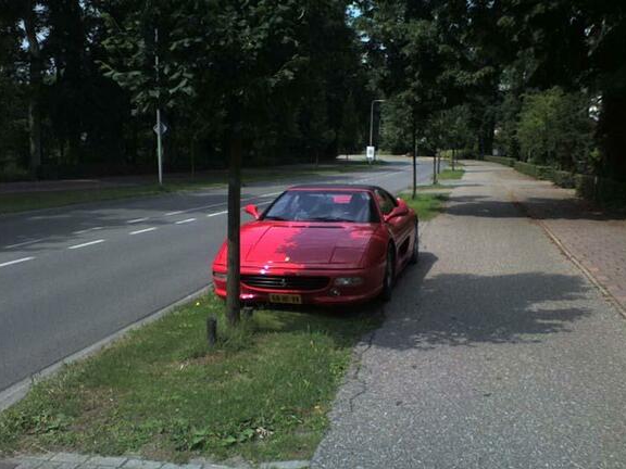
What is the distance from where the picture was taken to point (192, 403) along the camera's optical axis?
14.1 feet

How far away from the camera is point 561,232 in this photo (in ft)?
45.1

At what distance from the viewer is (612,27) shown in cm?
1556

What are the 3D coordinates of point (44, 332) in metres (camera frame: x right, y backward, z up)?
(-2.67, -6.63, -0.98)

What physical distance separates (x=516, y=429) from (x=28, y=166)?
3882cm

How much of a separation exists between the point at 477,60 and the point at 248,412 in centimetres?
1678

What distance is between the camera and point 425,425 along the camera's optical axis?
406cm

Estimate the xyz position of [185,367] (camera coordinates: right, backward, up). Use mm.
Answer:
(-971, -5061, -1013)

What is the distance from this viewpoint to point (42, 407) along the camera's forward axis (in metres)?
4.34

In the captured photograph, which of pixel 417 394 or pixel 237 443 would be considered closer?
pixel 237 443

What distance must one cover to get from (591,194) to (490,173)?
30448 millimetres

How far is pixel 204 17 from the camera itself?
4773 millimetres

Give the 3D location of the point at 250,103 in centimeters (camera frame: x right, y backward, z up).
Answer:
(-47, -502, 99)

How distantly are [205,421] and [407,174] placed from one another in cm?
4642

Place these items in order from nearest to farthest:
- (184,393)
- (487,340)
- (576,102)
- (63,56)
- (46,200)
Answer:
(184,393) → (487,340) → (46,200) → (576,102) → (63,56)

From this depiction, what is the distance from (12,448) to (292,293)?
321cm

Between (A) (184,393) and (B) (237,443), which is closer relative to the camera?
(B) (237,443)

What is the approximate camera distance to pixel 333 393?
15.0 feet

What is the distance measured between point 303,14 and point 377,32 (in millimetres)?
14214

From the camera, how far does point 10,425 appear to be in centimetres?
408

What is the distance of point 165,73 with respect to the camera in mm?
4872

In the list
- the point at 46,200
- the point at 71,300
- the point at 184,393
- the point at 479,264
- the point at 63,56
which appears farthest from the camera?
the point at 63,56
